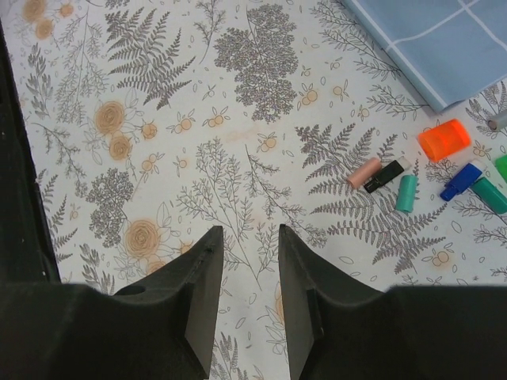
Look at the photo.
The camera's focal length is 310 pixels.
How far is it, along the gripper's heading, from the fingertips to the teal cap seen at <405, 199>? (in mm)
about 79 mm
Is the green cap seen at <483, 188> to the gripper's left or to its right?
right
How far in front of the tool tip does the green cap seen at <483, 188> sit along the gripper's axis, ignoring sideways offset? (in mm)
about 79 mm
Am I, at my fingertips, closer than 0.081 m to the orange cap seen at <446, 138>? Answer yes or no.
no
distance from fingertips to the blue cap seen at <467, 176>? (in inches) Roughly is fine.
about 8 in
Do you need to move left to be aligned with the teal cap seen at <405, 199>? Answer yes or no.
no
